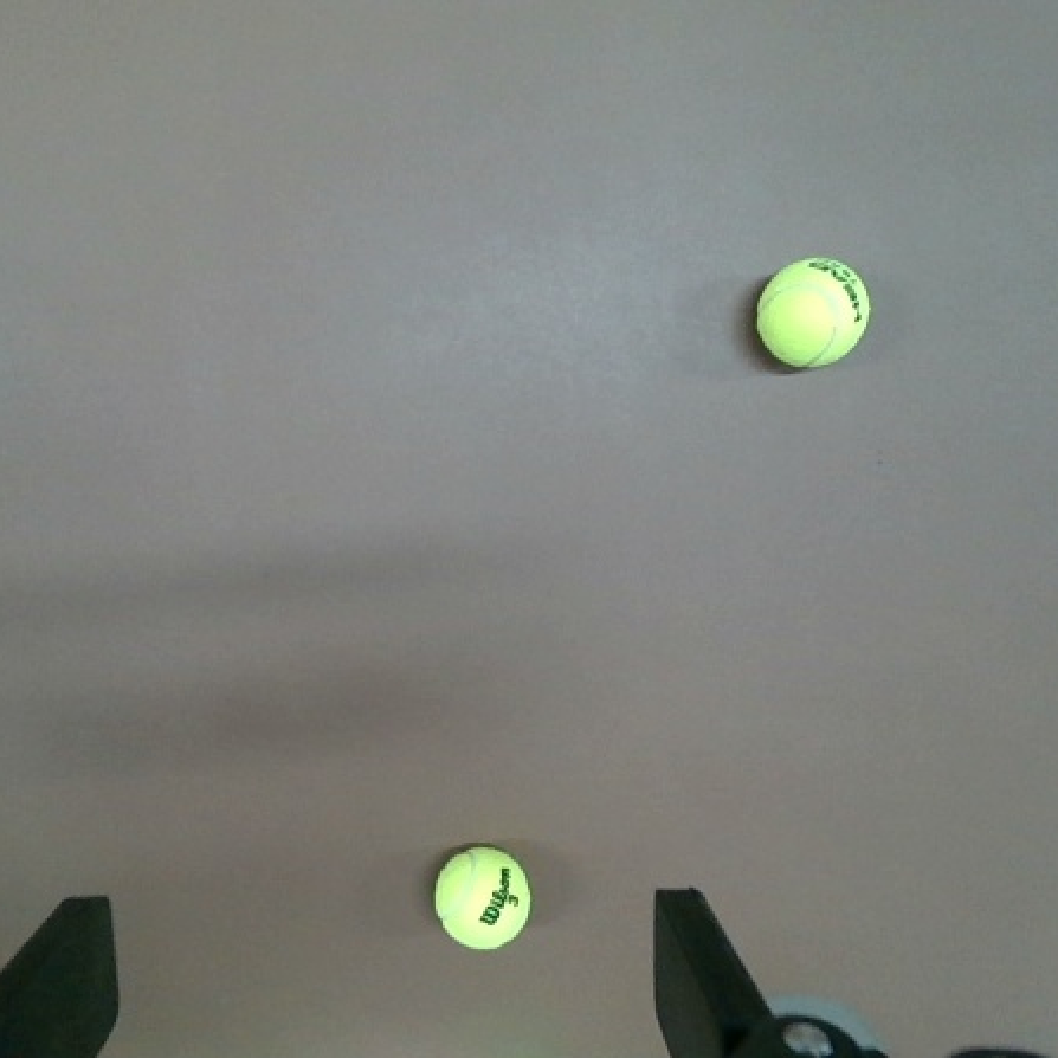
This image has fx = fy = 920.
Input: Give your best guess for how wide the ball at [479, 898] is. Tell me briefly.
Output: 6.8 cm
